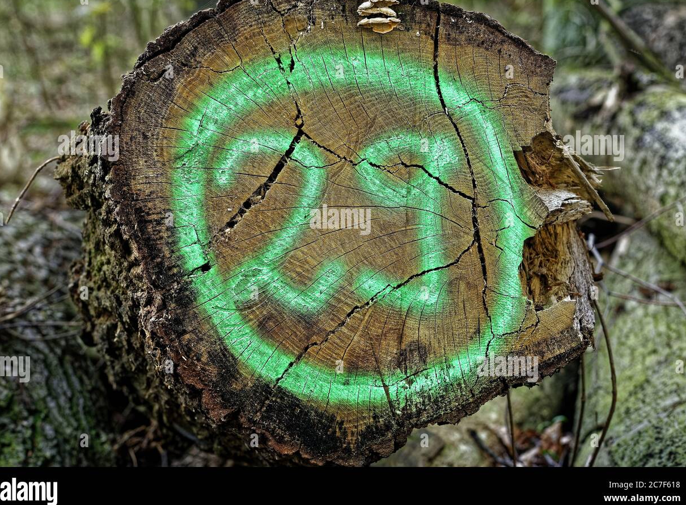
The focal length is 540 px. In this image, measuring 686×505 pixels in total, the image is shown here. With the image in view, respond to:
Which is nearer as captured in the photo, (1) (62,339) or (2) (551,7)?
(1) (62,339)

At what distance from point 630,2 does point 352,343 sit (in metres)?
4.89

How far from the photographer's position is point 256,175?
5.39ft

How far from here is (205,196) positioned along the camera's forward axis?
162 cm

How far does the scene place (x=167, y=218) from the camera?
159cm

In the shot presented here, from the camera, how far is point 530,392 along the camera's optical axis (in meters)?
3.13

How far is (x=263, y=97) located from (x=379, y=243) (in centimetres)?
57

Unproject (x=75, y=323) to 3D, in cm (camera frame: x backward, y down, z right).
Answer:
(-270, 36, -134)

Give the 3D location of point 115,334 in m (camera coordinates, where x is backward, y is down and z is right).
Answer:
(-1.96, 0.30, -0.82)

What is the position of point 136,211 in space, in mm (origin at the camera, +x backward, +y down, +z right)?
(-1569, -118, -602)

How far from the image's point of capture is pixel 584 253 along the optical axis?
201 centimetres

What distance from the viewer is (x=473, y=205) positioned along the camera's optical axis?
1734 millimetres

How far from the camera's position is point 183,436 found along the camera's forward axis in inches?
94.4

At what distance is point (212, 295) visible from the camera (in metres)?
1.61

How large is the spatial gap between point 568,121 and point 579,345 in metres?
3.06

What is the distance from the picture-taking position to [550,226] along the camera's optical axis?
73.0 inches

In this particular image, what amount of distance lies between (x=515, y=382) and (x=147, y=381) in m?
1.35

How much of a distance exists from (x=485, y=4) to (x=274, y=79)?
709 cm

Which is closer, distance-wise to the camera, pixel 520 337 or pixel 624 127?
pixel 520 337

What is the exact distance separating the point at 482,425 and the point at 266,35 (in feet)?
7.44
